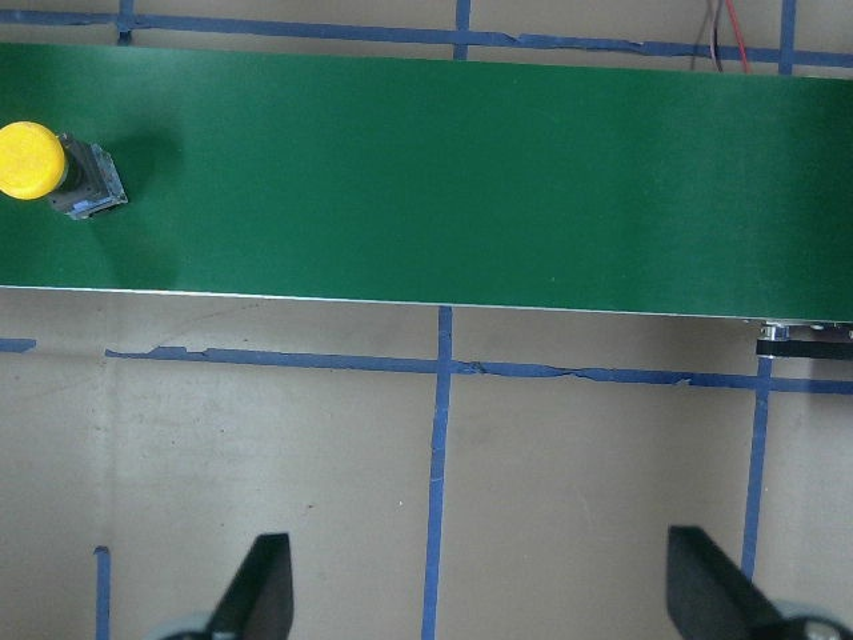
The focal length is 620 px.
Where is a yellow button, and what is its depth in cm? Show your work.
Position in the image: (31, 150)
Endpoints: (33, 123), (33, 198)
Span in the image = 198 - 123 = 75 px
Real span ≈ 3.8 cm
Depth = focal length × real span / span in the image = 620 × 3.8 / 75 = 31.4 cm
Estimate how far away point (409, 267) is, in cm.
38.4
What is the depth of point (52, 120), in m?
0.38
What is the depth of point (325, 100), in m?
0.38
